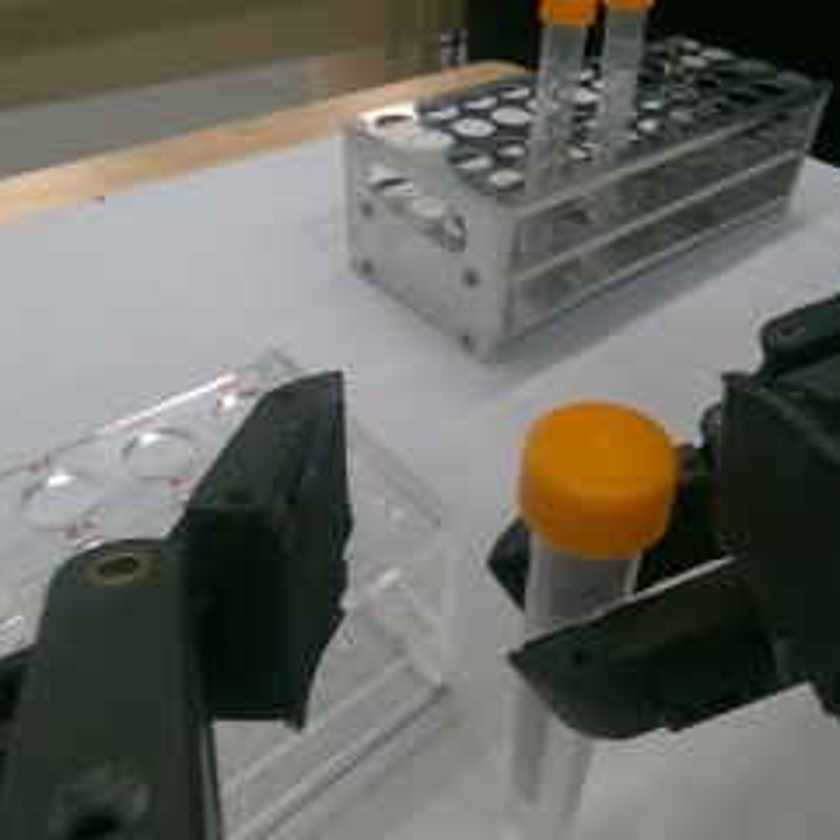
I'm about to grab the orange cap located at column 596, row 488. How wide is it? 20 mm.
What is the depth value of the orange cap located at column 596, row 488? 98 mm.
